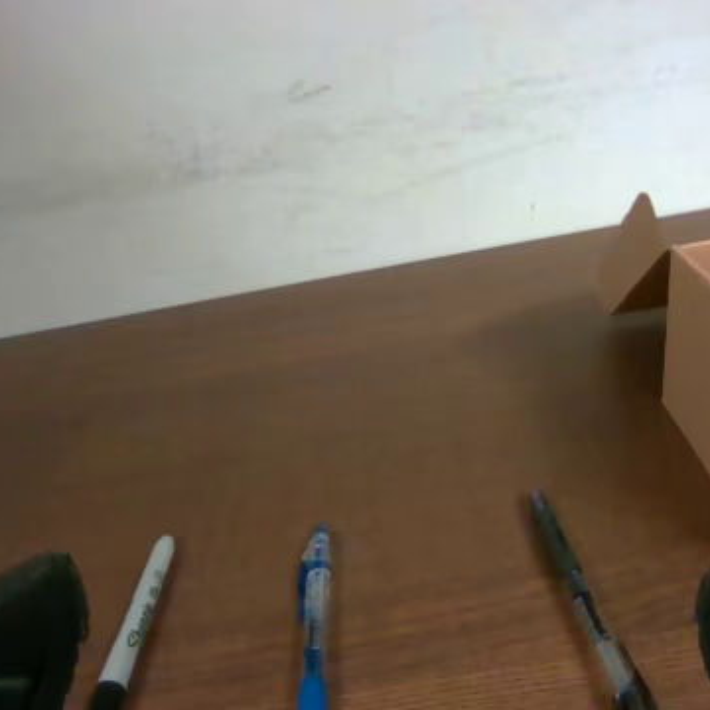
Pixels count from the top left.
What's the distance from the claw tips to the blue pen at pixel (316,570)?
23 centimeters
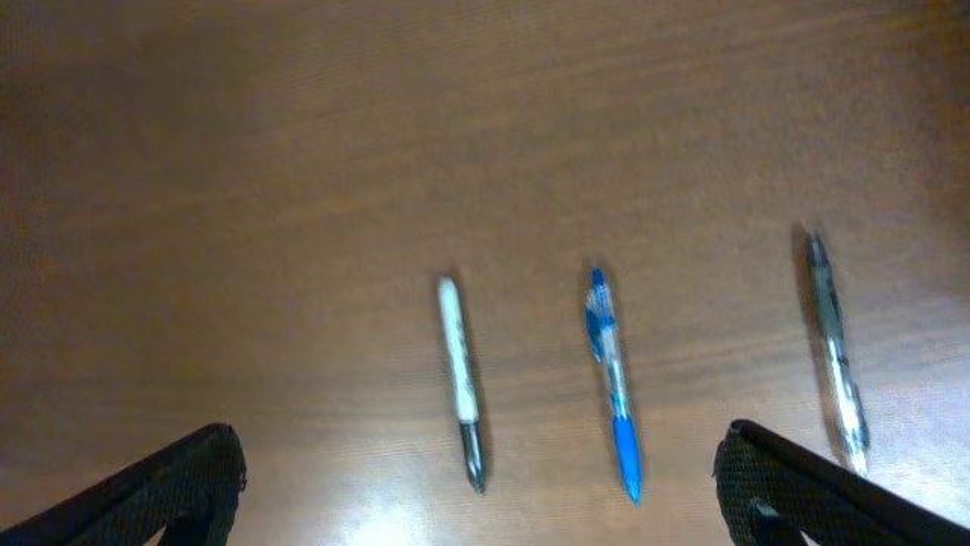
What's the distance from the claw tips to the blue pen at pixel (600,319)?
20 centimeters
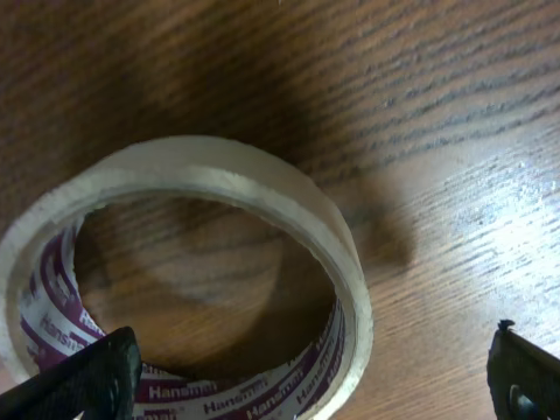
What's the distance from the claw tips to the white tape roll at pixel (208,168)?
5 centimeters
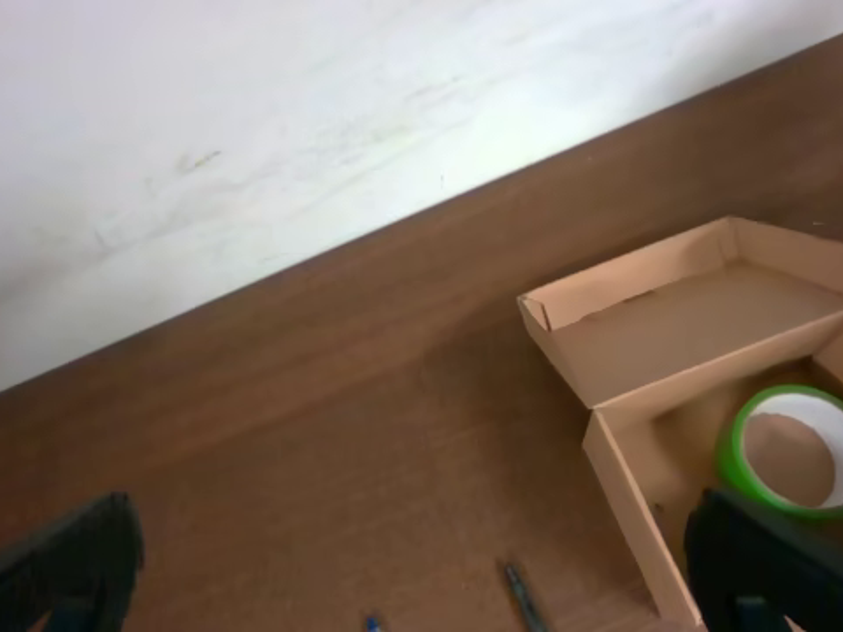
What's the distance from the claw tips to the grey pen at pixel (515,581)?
38 centimeters
